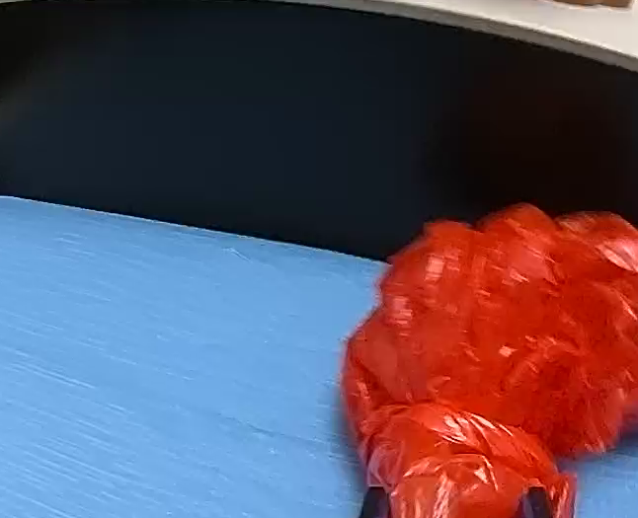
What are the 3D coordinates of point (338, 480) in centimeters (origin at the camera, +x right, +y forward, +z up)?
(0.4, 16.2, -6.1)

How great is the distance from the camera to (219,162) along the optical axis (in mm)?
224

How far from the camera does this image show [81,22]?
0.204 meters

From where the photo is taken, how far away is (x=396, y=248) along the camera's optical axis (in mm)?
224

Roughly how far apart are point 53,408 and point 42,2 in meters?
0.147

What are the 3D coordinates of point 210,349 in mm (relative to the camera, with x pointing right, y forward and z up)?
(-36, 198, -29)

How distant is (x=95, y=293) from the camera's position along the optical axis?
0.217m

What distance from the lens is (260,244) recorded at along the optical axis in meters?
0.236

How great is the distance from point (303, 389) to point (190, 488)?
4.8 centimetres

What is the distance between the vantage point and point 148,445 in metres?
0.171

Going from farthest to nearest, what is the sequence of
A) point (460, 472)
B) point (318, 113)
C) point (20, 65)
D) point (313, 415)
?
point (20, 65) → point (318, 113) → point (313, 415) → point (460, 472)

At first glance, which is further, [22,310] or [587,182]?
[22,310]

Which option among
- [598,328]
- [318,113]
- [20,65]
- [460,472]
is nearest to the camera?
[460,472]

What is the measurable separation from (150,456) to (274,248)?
95 millimetres

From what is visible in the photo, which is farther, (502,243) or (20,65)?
(20,65)

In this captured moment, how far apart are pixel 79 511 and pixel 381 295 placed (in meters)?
0.106

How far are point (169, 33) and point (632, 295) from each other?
168 millimetres

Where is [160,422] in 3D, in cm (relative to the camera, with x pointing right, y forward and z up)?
(-5.0, 17.7, -4.7)

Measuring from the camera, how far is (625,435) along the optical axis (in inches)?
6.69

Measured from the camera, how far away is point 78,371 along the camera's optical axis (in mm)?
191

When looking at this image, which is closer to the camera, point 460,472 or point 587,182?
point 460,472

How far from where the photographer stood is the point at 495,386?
0.428 feet

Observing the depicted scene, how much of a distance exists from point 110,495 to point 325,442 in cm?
6.6
